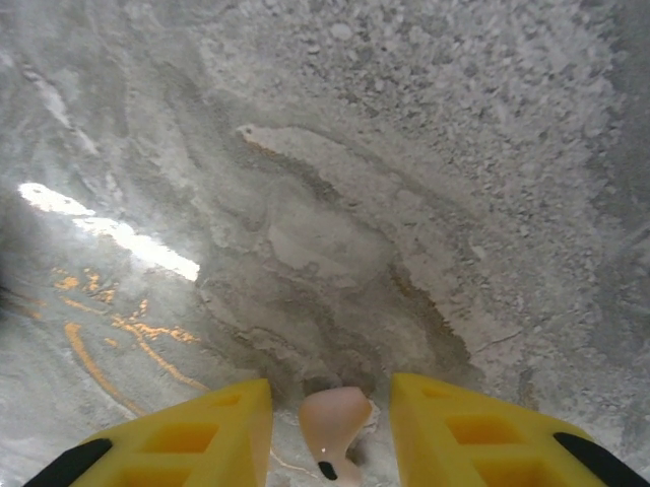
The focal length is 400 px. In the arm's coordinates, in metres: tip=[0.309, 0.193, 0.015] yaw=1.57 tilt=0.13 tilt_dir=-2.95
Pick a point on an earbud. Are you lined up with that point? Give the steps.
Earbud: at (332, 415)
Going straight down, the gripper lands at: (331, 393)
Offset right in the picture: about 0.000 m
Offset up in the picture: about 0.000 m
Picture right, in the arm's axes = (cos(yaw), sin(yaw)) = (cos(1.57), sin(1.57)) = (0.001, 1.000)
Picture up, in the arm's axes = (-sin(yaw), cos(yaw)) = (-1.000, 0.001)
Move = offset right * picture right + offset up * picture up = 0.000 * (0.001, 1.000) + 0.000 * (-1.000, 0.001) = (0.000, 0.000) m
New position = tip + move = (0.309, 0.193) + (0.000, 0.000) = (0.309, 0.193) m
Length of the move = sqrt(0.000^2 + 0.000^2) = 0.000 m
Lined up (within 0.02 m)? 0.000 < 0.02, so yes
